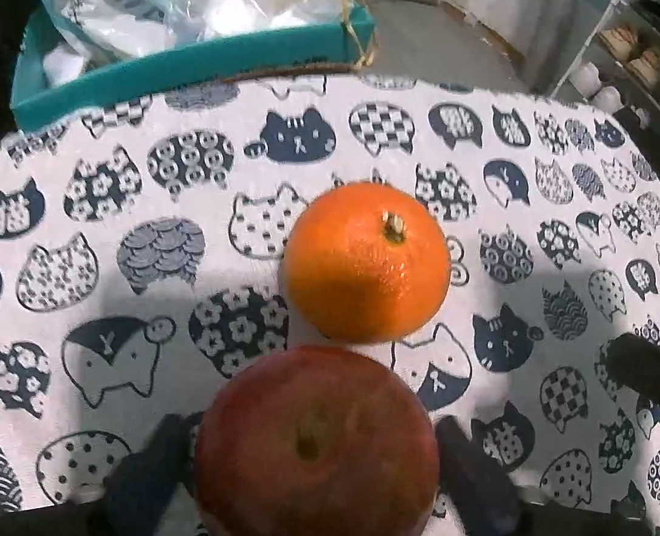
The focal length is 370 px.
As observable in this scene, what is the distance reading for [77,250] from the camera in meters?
0.14

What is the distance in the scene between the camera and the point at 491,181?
0.706 feet

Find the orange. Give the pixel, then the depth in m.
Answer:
(367,261), 0.117 m

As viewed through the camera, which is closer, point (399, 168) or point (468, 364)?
point (468, 364)

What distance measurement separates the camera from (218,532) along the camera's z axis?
7.3 cm

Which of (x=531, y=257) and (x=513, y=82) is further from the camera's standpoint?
(x=513, y=82)

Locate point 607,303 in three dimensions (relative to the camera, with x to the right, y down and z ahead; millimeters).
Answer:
(187, 16, 200)

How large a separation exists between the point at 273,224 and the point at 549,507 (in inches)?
5.98

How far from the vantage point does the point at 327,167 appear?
0.19 metres

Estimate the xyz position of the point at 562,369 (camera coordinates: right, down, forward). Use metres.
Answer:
(0.130, 0.051, 0.172)

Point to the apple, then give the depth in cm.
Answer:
(315, 464), 7.4 cm

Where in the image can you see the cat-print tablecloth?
[67, 273]

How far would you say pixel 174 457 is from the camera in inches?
3.36

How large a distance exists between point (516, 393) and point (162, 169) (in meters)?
0.20

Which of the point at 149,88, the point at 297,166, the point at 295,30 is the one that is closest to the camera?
the point at 297,166

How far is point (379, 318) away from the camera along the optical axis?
12.2cm

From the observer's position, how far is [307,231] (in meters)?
0.13

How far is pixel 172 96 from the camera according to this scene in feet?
0.57

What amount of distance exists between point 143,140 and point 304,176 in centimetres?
8.4

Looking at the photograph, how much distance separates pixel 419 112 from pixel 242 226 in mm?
131
